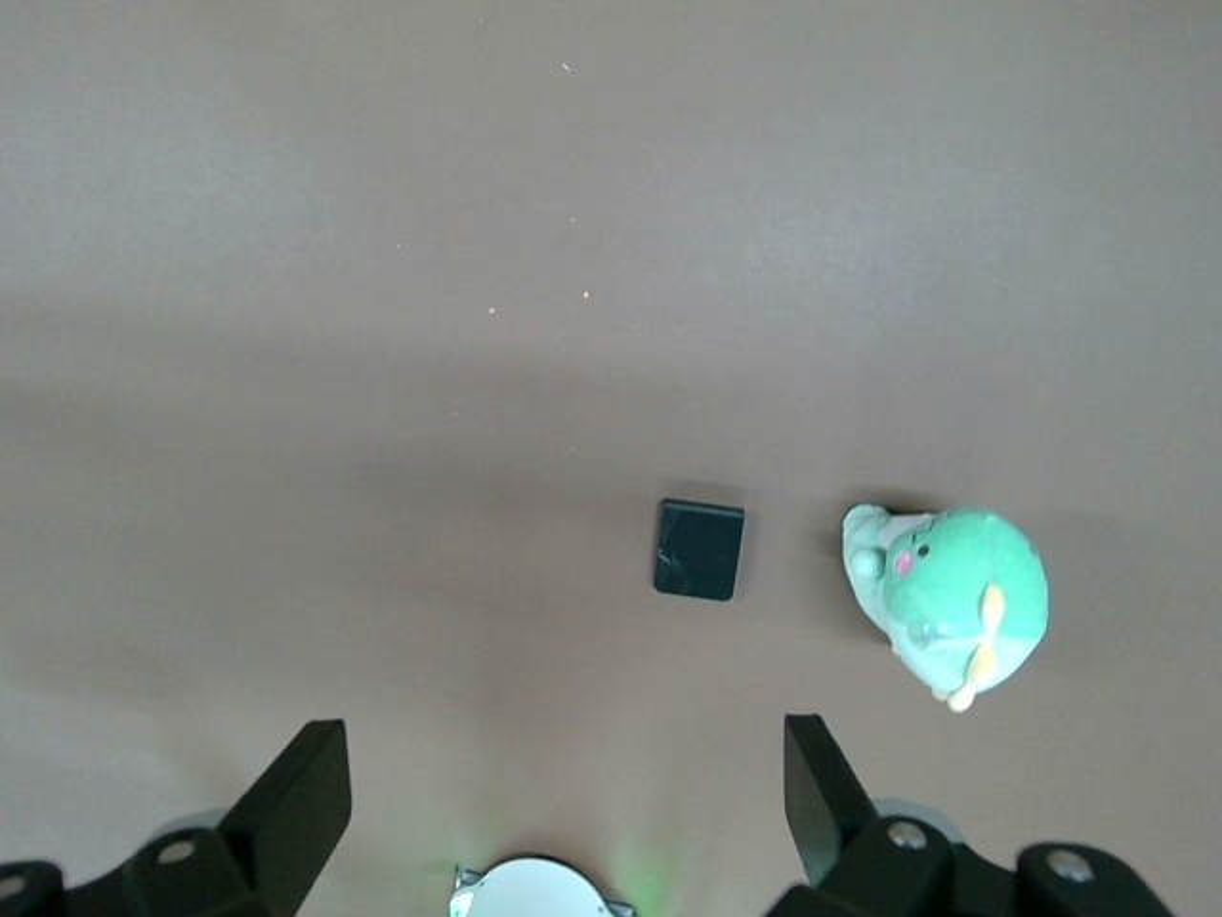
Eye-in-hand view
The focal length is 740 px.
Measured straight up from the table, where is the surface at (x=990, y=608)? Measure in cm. Around 17.9 cm
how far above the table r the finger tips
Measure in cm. Around 48.4 cm
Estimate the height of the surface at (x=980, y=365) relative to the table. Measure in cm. Around 0.0 cm
